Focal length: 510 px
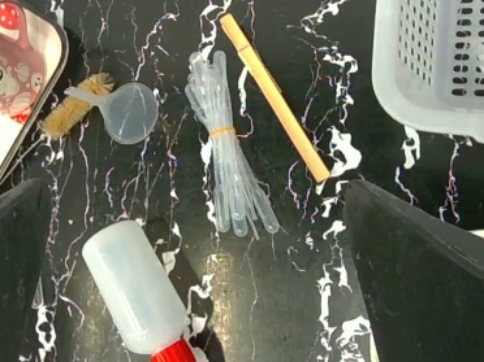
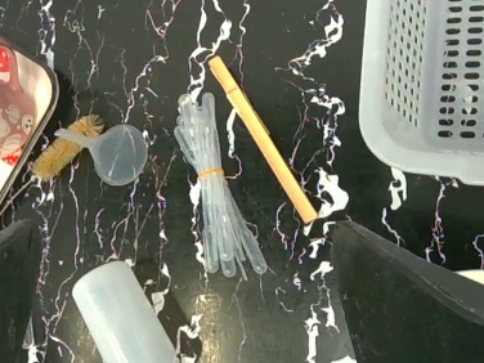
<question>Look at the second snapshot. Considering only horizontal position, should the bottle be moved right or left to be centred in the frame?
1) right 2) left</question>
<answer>1</answer>
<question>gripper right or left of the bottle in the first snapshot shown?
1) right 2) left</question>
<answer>1</answer>
